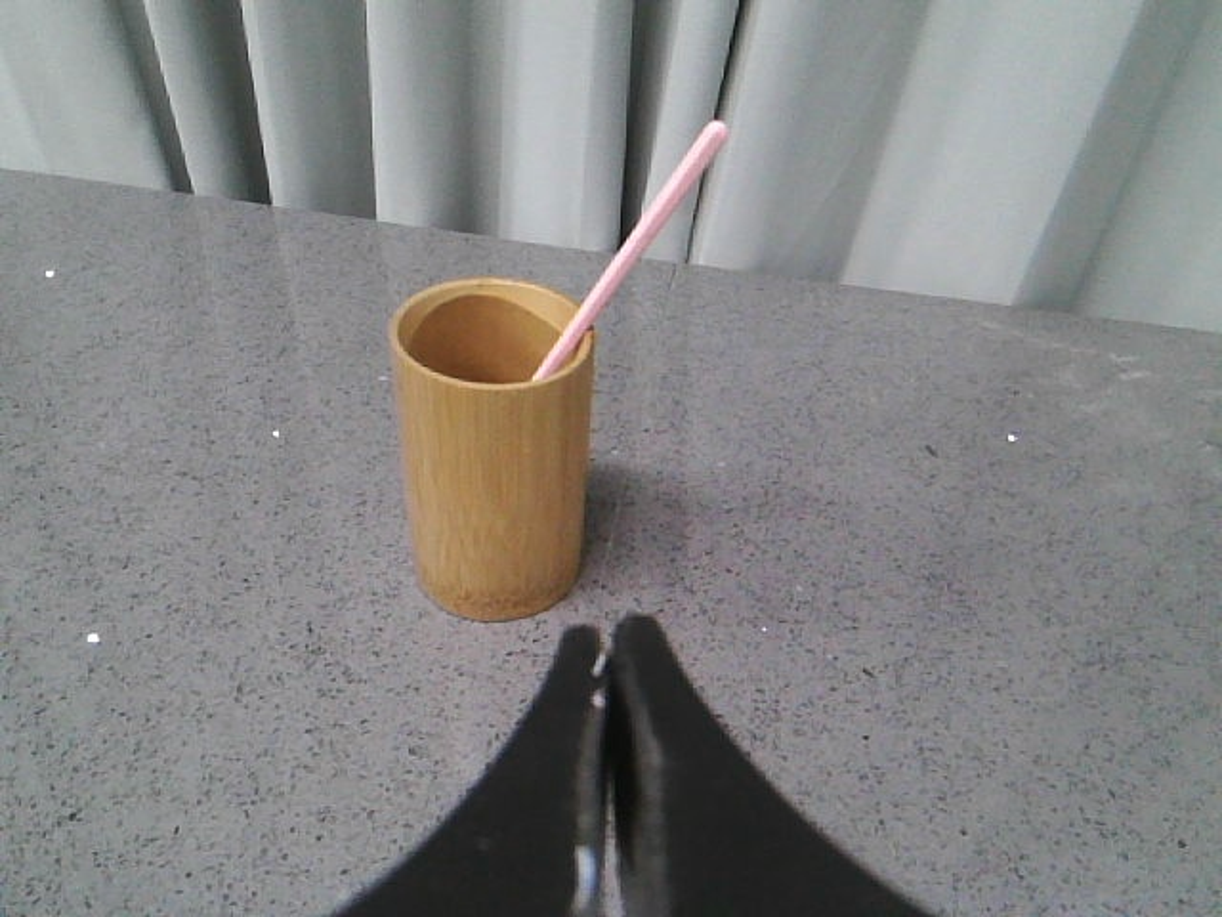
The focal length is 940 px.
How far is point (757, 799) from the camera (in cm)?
7.5
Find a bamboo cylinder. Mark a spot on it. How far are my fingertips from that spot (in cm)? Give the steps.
Where the fingertips would meet: at (629, 694), depth ≈ 11.7 cm
Bamboo cylinder: at (493, 440), depth ≈ 34.6 cm
Ahead = object depth - fingertip depth = 34.6 - 11.7 = 22.9 cm
Right of the fingertips ≈ -4.4 cm
Down from the fingertips ≈ -3.0 cm
Distance = √(ahead² + right² + down²) = √(22.9² + (-4.4)² + (-3.0)²) = 23.5 cm
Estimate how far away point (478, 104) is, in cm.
68.9
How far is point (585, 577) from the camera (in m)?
0.44
